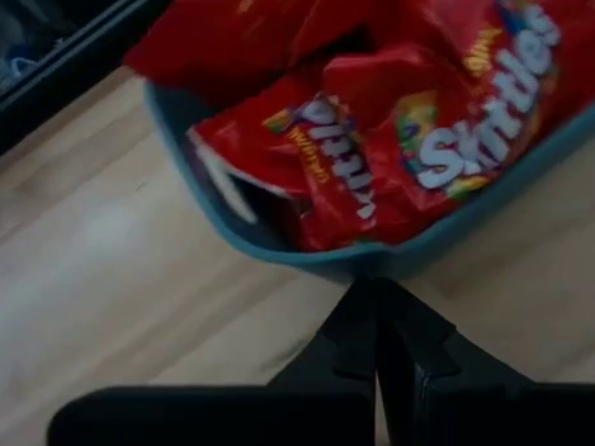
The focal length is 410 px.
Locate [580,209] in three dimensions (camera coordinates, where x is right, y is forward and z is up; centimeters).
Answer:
(9.1, 12.5, 0.4)

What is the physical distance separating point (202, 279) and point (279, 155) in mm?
76

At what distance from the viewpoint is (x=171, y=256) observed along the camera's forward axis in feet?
0.588

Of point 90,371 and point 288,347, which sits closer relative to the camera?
point 288,347

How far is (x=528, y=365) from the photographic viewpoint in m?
0.113

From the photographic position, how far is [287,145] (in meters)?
0.114

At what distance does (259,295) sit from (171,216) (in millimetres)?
62

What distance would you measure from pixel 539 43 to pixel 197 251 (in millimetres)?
140

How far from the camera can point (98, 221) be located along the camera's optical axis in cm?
20.5

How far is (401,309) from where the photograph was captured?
0.272ft

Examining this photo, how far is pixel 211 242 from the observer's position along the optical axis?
0.175 m

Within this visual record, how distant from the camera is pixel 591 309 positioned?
0.369 feet

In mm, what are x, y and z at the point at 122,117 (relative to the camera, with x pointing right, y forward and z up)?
(-96, 234, 58)

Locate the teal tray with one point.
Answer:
(300, 260)

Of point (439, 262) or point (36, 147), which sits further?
point (36, 147)

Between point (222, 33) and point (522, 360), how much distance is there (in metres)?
0.128

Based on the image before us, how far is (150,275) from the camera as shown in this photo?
179 millimetres

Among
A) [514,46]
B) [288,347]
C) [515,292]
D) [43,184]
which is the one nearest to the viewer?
[514,46]
